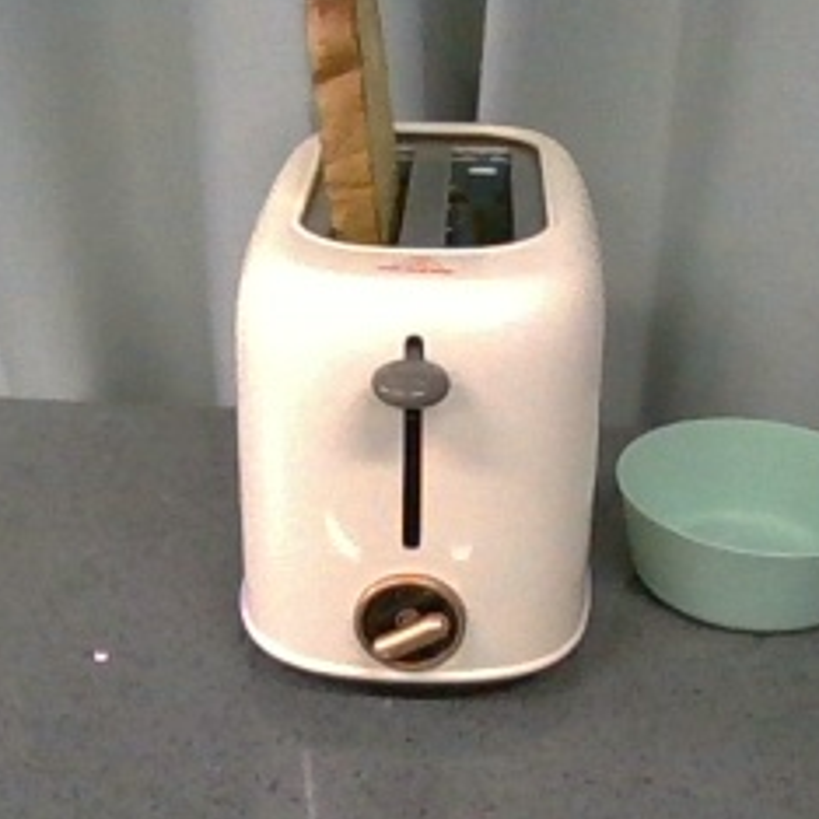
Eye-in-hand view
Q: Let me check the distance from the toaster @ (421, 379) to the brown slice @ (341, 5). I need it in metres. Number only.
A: 0.149
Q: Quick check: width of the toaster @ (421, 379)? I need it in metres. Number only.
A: 0.122
